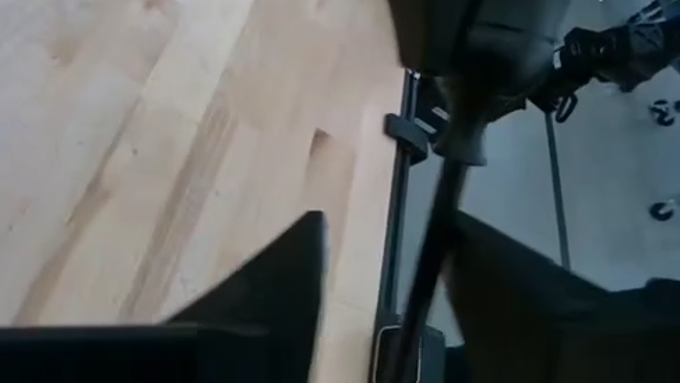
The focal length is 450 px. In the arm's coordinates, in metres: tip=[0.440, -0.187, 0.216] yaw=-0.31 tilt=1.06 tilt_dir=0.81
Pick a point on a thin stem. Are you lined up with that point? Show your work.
Thin stem: pixel (422, 274)
Going straight down, the gripper lands at: (376, 224)
Offset right in the picture: about 0.003 m
Offset up in the picture: about -0.014 m
Picture right, in the arm's axes = (cos(yaw), sin(yaw)) = (cos(-0.31), sin(-0.31)) = (0.952, -0.305)
Picture up, in the arm's axes = (-sin(yaw), cos(yaw)) = (0.305, 0.952)
Move = offset right * picture right + offset up * picture up = 0.003 * (0.952, -0.305) + (-0.014) * (0.305, 0.952) = (-0.001, -0.014) m
New position = tip + move = (0.440, -0.187) + (-0.001, -0.014) = (0.439, -0.201) m
Distance to move = sqrt((-0.001)^2 + (-0.014)^2) = 0.014 m
Lined up (within 0.02 m)? 0.014 < 0.02, so yes
